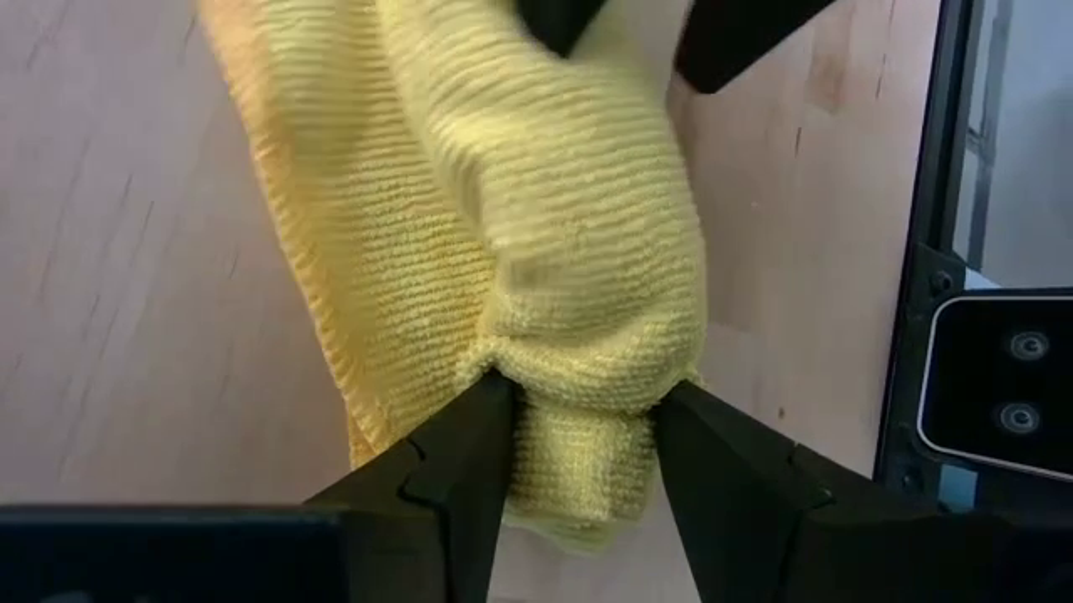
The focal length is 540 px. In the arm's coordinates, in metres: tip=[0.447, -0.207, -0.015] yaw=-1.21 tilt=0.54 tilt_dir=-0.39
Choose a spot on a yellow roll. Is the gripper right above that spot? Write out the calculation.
Yellow roll: at (579, 439)
Where the gripper would land: (591, 400)
Gap right in the picture ≈ -0.008 m
Gap up in the picture ≈ -0.005 m
Picture right, in the arm's axes = (cos(yaw), sin(yaw)) = (cos(-1.21), sin(-1.21)) = (0.353, -0.936)
Picture up, in the arm's axes = (-sin(yaw), cos(yaw)) = (0.936, 0.353)
Move = gap right × picture right + gap up × picture up = -0.008 × (0.353, -0.936) + (-0.005) × (0.936, 0.353) = (-0.008, 0.006) m
Target = tip + move = (0.447, -0.207) + (-0.008, 0.006) = (0.439, -0.201) m
Length of the move = √((-0.008)² + 0.006²) = 0.010 m
Lined up (within 0.02 m)? 0.010 < 0.02, so yes
